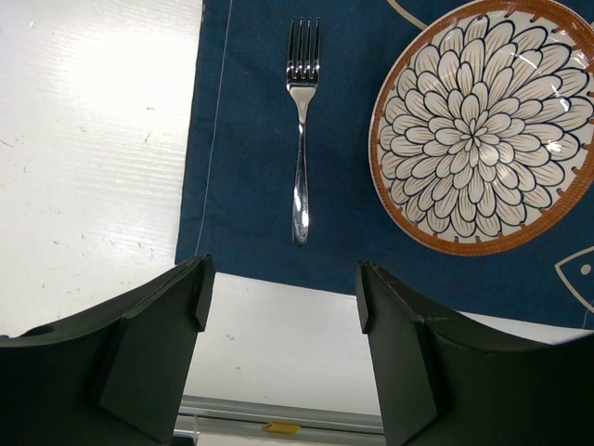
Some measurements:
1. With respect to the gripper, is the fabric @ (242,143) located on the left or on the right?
Left
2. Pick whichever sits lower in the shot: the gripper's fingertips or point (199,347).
Point (199,347)
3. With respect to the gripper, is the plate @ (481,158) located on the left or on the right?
Right
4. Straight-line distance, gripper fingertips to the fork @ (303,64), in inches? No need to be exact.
8 inches
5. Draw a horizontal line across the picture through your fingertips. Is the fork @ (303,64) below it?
No
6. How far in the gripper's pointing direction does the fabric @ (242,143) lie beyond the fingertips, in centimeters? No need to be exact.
17 centimeters
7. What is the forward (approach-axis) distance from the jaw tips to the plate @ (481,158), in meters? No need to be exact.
0.18 meters
